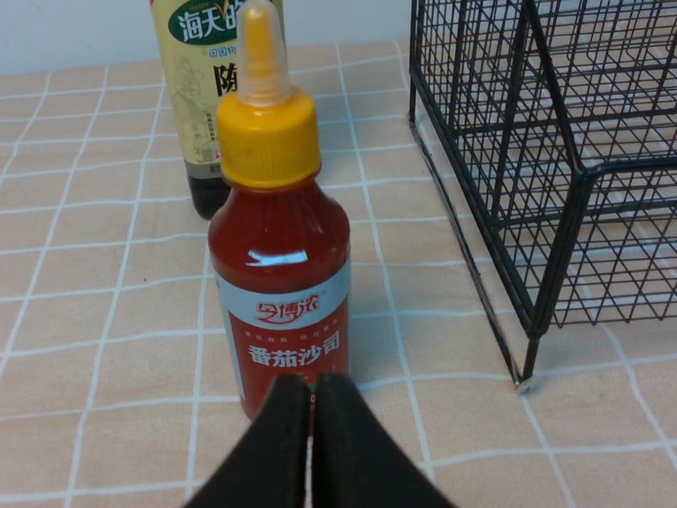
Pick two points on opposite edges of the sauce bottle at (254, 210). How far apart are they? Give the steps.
True size ≈ 3.9 cm
Opposite edges: (212, 219), (327, 195)
Apparent size = sqrt((327 - 212)^2 + (219 - 195)^2) = 117 px
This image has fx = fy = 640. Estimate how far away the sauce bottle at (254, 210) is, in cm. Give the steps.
Distance from the camera = focal length * true size / apparent size = 640 * 3.9 / 117 = 21.3 cm
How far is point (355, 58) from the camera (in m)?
0.54
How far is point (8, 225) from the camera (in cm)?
39.1
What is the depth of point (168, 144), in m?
0.45
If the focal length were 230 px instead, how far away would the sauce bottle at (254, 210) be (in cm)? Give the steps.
Distance from the camera = focal length * true size / apparent size = 230 * 3.9 / 117 = 7.7 cm
